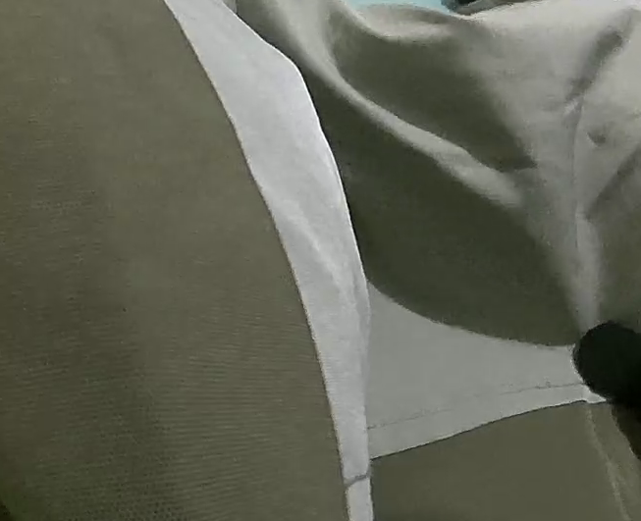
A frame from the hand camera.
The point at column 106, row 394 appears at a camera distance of 2 inches.
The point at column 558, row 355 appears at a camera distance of 7 inches.
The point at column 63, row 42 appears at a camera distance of 2 inches.
